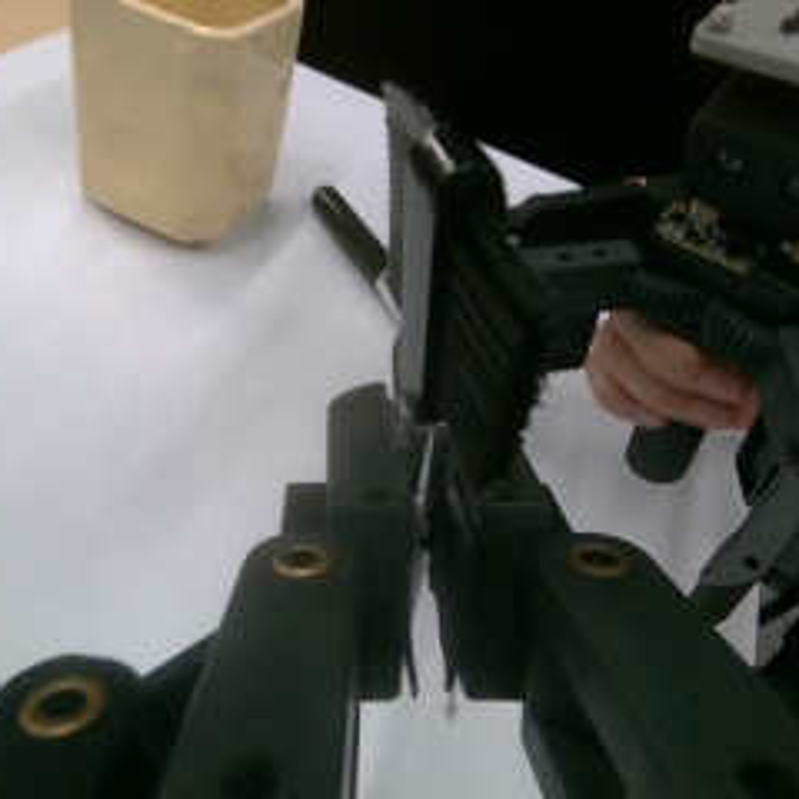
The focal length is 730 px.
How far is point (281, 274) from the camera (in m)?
0.361
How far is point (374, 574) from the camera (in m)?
0.079
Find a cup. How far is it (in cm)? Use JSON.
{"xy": [184, 61], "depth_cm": 28.4}
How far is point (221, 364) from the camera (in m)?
0.313
